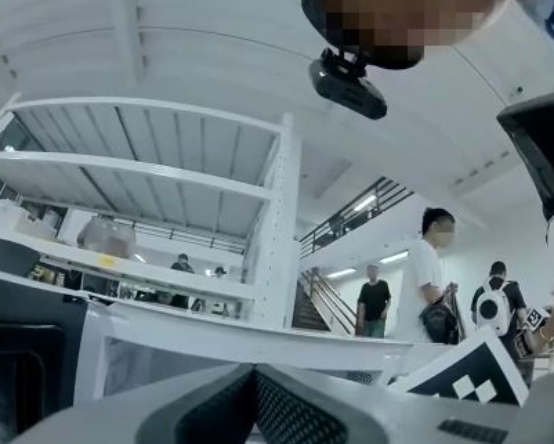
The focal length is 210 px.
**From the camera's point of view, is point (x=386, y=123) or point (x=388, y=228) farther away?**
point (x=388, y=228)

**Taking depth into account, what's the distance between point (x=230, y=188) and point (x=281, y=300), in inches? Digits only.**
27.1

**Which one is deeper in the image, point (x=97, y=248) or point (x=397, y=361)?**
point (x=97, y=248)

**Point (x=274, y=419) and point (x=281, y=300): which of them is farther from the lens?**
point (x=281, y=300)

